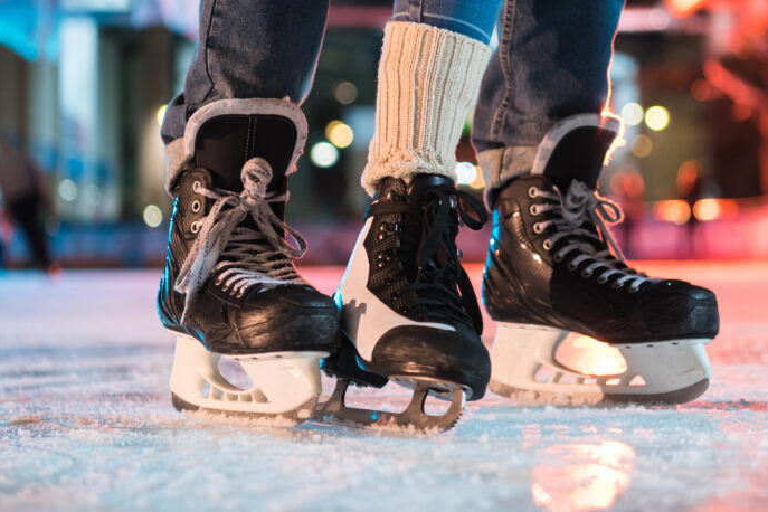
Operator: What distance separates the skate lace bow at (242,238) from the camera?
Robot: 161.6 centimeters
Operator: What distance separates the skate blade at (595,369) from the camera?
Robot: 173.0 centimeters
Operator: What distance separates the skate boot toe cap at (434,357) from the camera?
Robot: 145.1 centimeters
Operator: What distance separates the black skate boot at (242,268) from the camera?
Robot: 158.6 centimeters
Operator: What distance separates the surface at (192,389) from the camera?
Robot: 161.1 centimeters
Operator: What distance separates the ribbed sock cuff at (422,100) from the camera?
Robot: 157.7 centimeters
